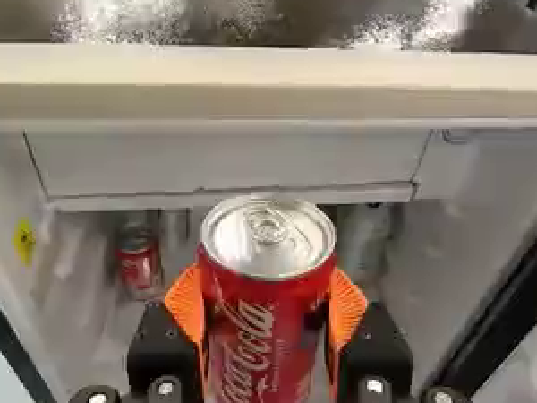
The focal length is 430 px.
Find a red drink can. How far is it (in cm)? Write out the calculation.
Position in the image: (265, 353)
Opposite edges: (208, 308), (317, 308)
Apparent size = 317 - 208 = 109 px
Real size: about 3.4 cm
Depth = focal length * real size / apparent size = 430 * 3.4 / 109 = 13.4 cm
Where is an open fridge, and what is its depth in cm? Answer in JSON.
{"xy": [215, 79], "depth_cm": 22.8}
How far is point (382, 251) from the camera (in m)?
0.577
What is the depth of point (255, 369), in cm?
14.1
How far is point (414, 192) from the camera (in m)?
0.428
